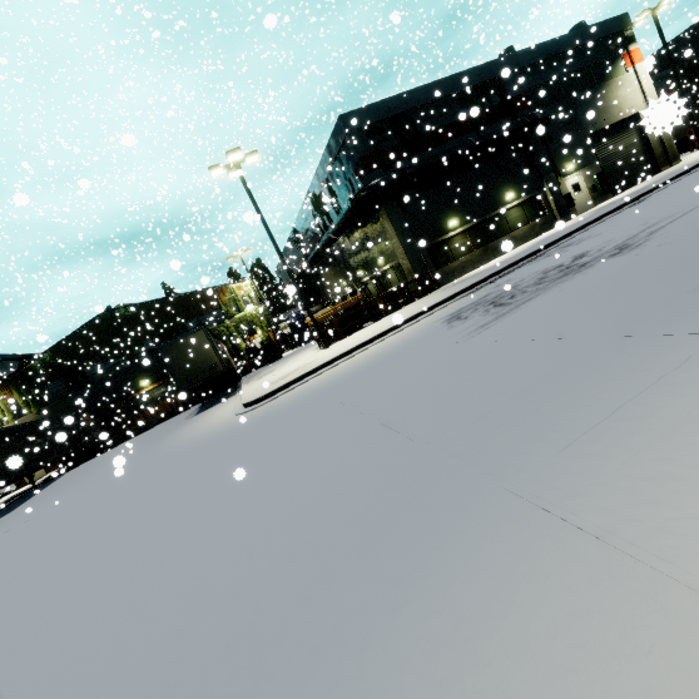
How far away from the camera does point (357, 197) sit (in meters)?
22.1

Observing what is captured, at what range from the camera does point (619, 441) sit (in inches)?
130

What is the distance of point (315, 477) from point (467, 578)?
3.25 meters

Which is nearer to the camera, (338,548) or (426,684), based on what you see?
(426,684)

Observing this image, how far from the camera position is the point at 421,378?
7.91 metres

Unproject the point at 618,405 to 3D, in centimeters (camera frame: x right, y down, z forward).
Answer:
(257, 53, 379)

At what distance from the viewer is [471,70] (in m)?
23.8

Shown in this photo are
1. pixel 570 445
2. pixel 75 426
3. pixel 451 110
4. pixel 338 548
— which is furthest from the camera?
pixel 75 426

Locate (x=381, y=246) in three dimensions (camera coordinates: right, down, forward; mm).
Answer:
(2060, -6643, 25492)

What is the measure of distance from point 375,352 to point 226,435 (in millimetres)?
5410

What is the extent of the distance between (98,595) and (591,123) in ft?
112

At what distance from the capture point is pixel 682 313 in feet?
16.5

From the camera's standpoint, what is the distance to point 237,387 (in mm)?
25649

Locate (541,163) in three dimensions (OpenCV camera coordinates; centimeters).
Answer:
(1231, -1193, 2517)

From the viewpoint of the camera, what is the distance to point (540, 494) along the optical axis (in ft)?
10.4

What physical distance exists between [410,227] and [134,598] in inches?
853

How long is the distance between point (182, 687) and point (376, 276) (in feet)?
89.4

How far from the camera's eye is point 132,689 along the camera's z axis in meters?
3.36

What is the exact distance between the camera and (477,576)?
8.89 feet

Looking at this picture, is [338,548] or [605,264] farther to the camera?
[605,264]

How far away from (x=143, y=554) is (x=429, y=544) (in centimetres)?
492

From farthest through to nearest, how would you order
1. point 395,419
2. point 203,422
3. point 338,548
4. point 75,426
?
point 75,426
point 203,422
point 395,419
point 338,548

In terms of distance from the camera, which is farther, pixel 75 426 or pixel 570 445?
pixel 75 426
